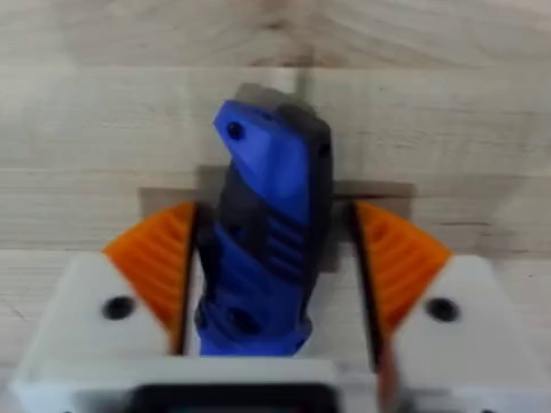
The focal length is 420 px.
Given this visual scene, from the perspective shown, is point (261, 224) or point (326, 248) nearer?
point (261, 224)

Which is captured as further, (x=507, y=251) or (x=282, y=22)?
(x=507, y=251)

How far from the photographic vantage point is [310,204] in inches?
6.95

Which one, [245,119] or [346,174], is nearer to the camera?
[245,119]

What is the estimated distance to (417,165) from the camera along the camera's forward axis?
0.636 feet

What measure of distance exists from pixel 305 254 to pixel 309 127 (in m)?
0.054

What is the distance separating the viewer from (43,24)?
6.50 inches

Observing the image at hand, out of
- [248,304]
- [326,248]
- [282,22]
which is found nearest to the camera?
[282,22]

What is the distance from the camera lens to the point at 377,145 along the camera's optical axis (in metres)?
0.189

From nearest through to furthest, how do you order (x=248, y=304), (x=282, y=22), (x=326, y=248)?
(x=282, y=22) < (x=248, y=304) < (x=326, y=248)

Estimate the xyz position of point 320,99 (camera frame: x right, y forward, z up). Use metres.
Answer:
(0.019, 0.179, 0.046)

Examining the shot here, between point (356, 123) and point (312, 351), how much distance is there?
0.139 m

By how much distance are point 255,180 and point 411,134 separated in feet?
0.239

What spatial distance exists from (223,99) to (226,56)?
0.018 metres

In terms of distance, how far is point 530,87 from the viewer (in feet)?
0.580

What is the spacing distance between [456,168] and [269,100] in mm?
92

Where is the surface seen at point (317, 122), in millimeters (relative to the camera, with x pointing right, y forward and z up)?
(18, 178, 36)

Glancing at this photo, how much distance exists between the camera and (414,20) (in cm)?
16.5

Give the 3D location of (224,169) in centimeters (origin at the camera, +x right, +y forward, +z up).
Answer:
(-2.4, 19.4, 1.7)

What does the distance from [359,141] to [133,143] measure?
0.102m

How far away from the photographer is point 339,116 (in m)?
0.183

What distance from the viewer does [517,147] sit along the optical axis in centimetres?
19.0

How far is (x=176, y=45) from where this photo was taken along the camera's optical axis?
0.169 m
